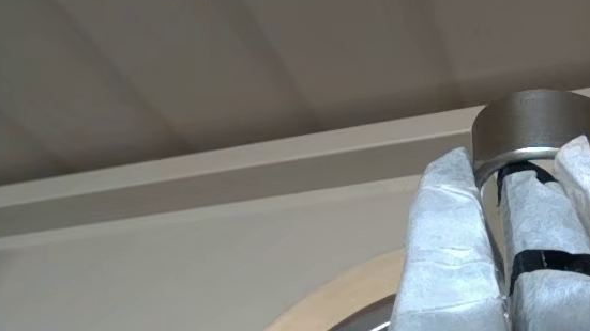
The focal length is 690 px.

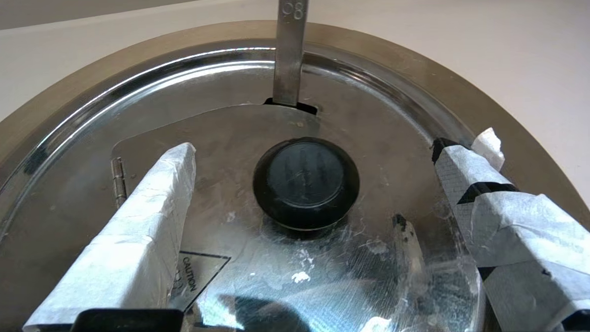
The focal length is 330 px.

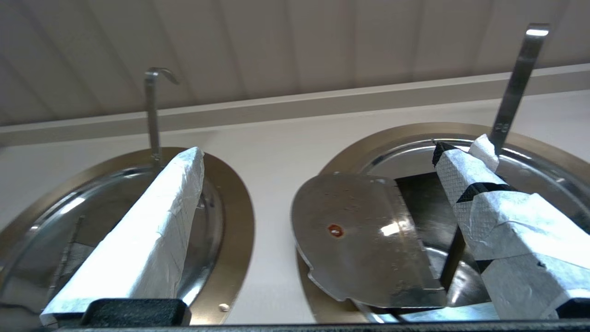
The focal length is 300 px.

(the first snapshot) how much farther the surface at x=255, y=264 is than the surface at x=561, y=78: 5.6cm
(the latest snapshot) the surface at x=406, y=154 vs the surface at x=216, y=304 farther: The surface at x=406, y=154
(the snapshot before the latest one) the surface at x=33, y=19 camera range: 23.2cm
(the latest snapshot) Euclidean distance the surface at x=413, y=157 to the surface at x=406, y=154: 1.0cm
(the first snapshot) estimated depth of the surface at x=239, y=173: 36.5cm
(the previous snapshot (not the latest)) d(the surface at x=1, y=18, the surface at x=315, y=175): 26.1cm
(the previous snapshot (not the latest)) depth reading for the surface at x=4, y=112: 19.2cm
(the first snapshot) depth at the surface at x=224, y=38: 30.3cm
